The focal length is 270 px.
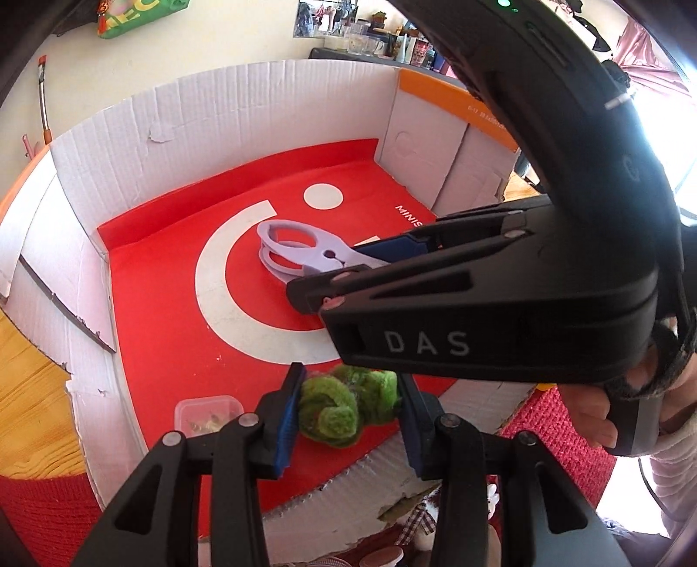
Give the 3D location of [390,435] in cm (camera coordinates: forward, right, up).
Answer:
(11.7, 2.0, -6.4)

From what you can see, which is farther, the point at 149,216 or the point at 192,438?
the point at 149,216

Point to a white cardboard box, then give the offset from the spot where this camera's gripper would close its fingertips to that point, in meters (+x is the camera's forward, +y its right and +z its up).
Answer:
(227, 131), offset (0.015, -0.086, 0.155)

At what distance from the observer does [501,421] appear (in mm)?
86

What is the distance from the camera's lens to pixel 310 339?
14.0 cm

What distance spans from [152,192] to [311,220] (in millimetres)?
123

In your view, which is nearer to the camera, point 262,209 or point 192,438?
point 192,438

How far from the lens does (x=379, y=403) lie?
0.091m

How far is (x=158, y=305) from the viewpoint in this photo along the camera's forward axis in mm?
133

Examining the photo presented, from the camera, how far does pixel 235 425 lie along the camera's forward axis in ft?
0.230

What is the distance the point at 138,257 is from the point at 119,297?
0.110 feet

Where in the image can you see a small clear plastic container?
(207, 412)

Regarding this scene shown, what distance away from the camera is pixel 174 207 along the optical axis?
0.156 m

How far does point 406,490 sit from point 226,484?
0.204ft

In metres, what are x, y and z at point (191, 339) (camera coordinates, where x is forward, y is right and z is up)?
(0.128, -0.087, -0.020)

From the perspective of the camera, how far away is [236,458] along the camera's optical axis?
5.8 cm

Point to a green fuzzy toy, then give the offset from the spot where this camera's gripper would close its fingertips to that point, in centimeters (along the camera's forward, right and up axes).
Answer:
[344, 406], offset (-4.3, -0.1, -0.1)

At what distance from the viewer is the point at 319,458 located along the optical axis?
105mm

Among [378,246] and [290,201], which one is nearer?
[378,246]

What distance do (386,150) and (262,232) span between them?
16.4 cm

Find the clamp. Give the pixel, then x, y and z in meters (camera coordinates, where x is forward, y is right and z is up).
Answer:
[296, 249], at (0.140, -0.028, 0.029)
